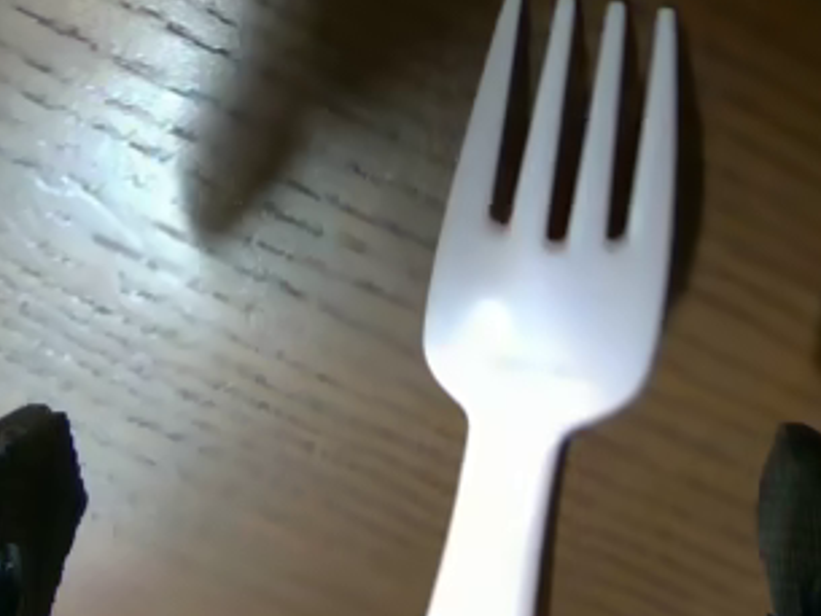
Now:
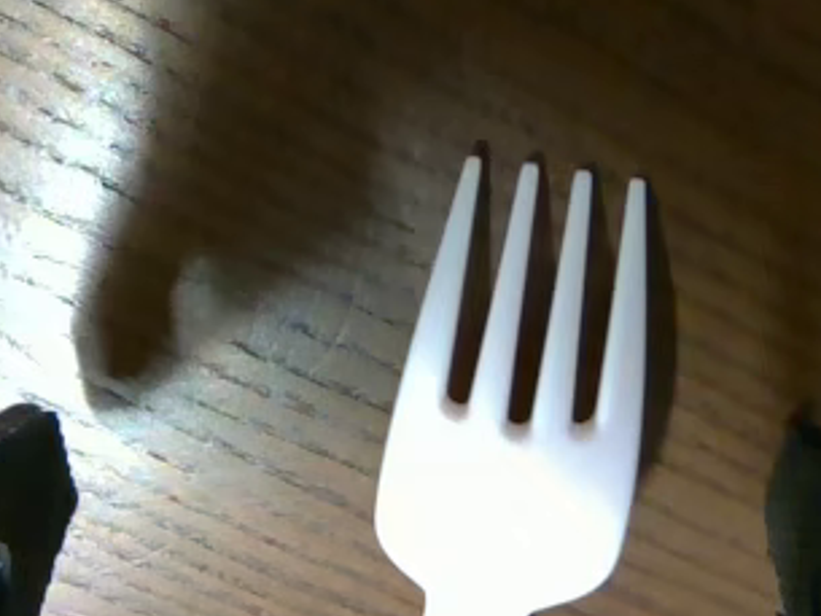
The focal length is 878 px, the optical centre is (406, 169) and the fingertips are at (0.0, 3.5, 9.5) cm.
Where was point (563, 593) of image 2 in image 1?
[595, 411]
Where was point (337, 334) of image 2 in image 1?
[386, 171]
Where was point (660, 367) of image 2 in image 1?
[689, 193]
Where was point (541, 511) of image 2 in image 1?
[575, 337]
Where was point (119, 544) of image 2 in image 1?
[185, 384]
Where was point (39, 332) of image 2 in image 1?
[107, 176]
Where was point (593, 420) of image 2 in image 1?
[625, 235]
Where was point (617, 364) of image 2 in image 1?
[647, 187]
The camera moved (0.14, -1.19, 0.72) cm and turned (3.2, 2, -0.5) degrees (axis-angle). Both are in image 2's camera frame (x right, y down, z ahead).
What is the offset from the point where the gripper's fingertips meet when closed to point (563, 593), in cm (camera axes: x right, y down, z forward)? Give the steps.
Match in image 1: (595, 411)
Lens distortion: small
Corrected for the turn = (595, 411) rotated by (-3.2, -2, 0.5) degrees = (564, 464)
Shift in y = 464 - 593 = -129 px
Pixels from centre = 464 - 169 = 295 px
Depth = (focal length · move down - pixels from centre · move ahead) / shift = (878 · (-1.19) - 295 · 0.72) / (-129) = (-1044.82 - 212.4) / (-129) = -1257.22 / (-129) = 9.7 cm
Right of the camera = (x - centre x) · depth / focal length = (563 - 406) · 9.7 / 878 = 1.7 cm
Down from the camera = (y - centre y) · depth / focal length = (593 - 169) · 9.7 / 878 = 4.7 cm
Offset = (right, down, depth) - fingertips = (1.7, 4.7, 9.7) - (0.0, 3.5, 9.5) = (1.7, 1.2, 0.2) cm
Between the fingers? maybe
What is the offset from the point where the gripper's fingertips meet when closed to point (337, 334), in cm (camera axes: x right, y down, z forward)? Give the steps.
Match in image 1: (386, 171)
Lens distortion: small
Corrected for the turn = (386, 171) rotated by (-3.2, -2, 0.5) degrees = (355, 220)
Shift in y = 220 - 334 = -114 px
Pixels from centre = 220 - 169 = 51 px
Depth = (focal length · move down - pixels from centre · move ahead) / shift = (878 · (-1.19) - 51 · 0.72) / (-114) = (-1044.82 - 36.72) / (-114) = -1081.54 / (-114) = 9.5 cm
Right of the camera = (x - centre x) · depth / focal length = (337 - 406) · 9.5 / 878 = -0.7 cm
Down from the camera = (y - centre y) · depth / focal length = (334 - 169) · 9.5 / 878 = 1.8 cm
Offset = (right, down, depth) - fingertips = (-0.7, 1.8, 9.5) - (0.0, 3.5, 9.5) = (-0.7, -1.7, 0.0) cm
Between the fingers? maybe
